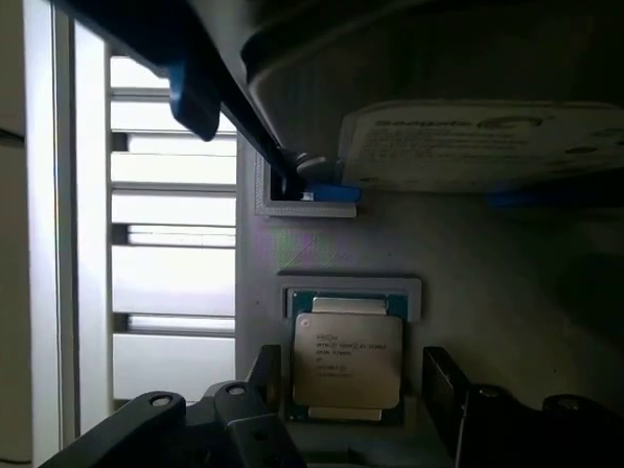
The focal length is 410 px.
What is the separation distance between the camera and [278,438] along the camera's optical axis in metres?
0.080

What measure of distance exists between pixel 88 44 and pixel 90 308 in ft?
0.367

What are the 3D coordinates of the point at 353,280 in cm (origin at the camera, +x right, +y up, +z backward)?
(1.6, -1.8, -15.8)

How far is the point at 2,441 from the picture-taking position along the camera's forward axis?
3.414 feet

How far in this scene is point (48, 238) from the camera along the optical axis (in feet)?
0.572

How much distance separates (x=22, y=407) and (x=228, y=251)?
1184mm

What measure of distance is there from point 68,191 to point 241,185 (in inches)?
3.00

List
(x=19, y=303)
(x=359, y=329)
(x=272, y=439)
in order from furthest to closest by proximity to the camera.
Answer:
(x=19, y=303)
(x=359, y=329)
(x=272, y=439)

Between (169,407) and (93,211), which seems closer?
(169,407)

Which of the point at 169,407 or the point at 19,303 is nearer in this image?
the point at 169,407

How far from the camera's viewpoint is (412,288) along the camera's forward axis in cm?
15.5

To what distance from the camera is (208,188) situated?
0.174 meters

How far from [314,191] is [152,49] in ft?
0.398

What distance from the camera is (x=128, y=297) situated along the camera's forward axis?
7.01 inches

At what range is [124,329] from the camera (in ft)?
0.597

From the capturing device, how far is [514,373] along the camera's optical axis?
0.549 feet

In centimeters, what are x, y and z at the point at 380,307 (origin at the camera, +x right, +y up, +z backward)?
(2.6, -2.8, -15.5)
